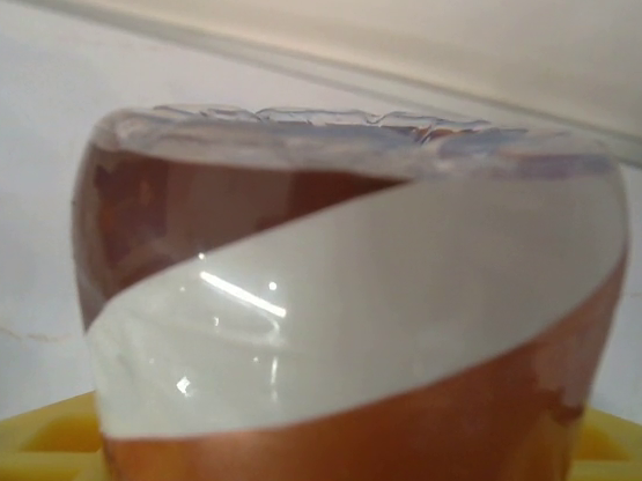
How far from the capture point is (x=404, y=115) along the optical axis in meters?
0.37

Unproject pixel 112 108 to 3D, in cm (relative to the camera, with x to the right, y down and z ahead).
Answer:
(-19.0, -12.1, 40.7)

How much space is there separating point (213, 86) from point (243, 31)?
0.204 ft

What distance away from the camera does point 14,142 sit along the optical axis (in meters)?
0.40

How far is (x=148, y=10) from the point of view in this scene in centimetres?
44.1

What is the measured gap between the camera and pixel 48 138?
40.3 centimetres

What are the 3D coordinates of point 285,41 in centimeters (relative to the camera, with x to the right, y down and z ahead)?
(-3.3, -18.1, 40.7)

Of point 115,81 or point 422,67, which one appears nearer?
point 422,67

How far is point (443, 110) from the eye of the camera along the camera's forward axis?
373mm

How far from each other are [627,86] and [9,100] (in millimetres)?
525

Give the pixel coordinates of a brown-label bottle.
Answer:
(351, 333)

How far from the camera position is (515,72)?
0.34 m

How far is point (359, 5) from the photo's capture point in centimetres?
34.2

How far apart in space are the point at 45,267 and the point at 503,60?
1.281 ft

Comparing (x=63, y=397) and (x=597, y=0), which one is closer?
(x=597, y=0)

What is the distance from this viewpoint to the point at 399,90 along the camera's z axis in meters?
0.38

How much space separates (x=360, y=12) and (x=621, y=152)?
0.23 metres

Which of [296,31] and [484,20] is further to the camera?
[296,31]
